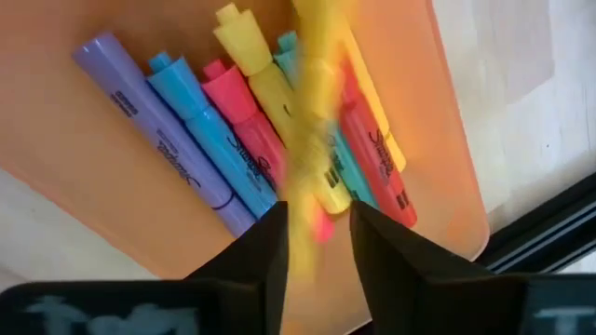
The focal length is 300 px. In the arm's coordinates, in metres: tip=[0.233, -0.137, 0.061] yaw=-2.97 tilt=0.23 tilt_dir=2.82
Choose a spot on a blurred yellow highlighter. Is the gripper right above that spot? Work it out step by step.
Blurred yellow highlighter: pixel (312, 121)
Spot straight below the gripper: (289, 142)
Gap right in the picture ~ 0.003 m
Gap up in the picture ~ 0.024 m
Picture right, in the arm's axes = (cos(yaw), sin(yaw)) = (cos(-2.97), sin(-2.97)) = (-0.985, -0.171)
Picture up, in the arm's axes = (-sin(yaw), cos(yaw)) = (0.171, -0.985)
Move = gap right * picture right + gap up * picture up = 0.003 * (-0.985, -0.171) + 0.024 * (0.171, -0.985) = (0.001, -0.024) m
Target = tip + move = (0.233, -0.137) + (0.001, -0.024) = (0.234, -0.161) m
Distance to move = sqrt(0.001**2 + (-0.024)**2) = 0.024 m
Lined up (within 0.02 m)? 0.024 >= 0.02, so no
